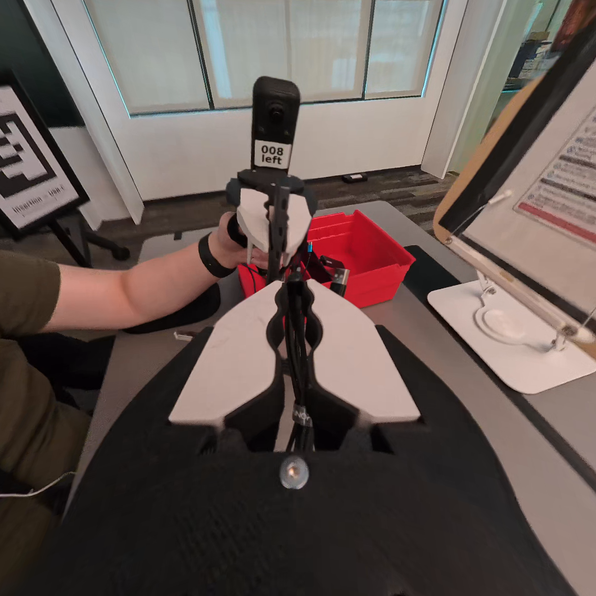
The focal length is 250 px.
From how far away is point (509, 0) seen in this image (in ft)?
7.24

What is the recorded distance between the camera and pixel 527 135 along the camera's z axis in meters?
0.33

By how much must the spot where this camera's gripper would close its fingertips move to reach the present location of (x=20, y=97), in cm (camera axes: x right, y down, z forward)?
(-67.1, -48.0, 46.1)

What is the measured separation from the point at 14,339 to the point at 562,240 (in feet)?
2.38

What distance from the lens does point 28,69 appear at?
905mm

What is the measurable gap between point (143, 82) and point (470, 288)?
2.90 meters

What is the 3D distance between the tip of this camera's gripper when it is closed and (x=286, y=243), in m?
0.06

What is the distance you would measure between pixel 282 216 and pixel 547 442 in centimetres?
43.1

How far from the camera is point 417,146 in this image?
307.4 centimetres

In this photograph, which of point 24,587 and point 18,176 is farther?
point 18,176

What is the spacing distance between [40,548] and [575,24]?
15.201 ft

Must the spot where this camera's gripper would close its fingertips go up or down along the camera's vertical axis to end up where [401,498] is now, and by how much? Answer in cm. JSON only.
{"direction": "down", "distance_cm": 4.4}

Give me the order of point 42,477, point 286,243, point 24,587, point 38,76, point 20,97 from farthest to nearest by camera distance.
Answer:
point 38,76
point 20,97
point 42,477
point 286,243
point 24,587

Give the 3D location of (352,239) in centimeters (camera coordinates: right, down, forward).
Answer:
(13.2, -14.1, 60.1)

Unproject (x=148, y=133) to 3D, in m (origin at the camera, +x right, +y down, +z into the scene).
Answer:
(-1.355, -1.493, 2.271)

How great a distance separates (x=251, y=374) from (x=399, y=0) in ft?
11.71

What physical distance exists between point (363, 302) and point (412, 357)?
1.329 ft

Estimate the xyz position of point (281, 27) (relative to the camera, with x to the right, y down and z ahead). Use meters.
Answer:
(-0.142, -2.310, 2.138)

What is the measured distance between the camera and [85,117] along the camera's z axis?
1.79 m

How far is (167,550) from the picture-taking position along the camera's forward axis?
0.04 m

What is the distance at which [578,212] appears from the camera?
0.928 feet

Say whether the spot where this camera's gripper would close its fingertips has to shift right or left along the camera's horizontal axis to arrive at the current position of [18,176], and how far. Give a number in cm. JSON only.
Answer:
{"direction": "left", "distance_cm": 69.7}

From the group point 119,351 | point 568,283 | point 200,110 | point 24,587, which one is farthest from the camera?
point 200,110

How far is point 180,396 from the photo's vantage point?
0.228 feet

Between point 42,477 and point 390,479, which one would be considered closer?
point 390,479

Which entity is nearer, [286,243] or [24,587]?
[24,587]

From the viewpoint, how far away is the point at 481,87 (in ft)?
8.53
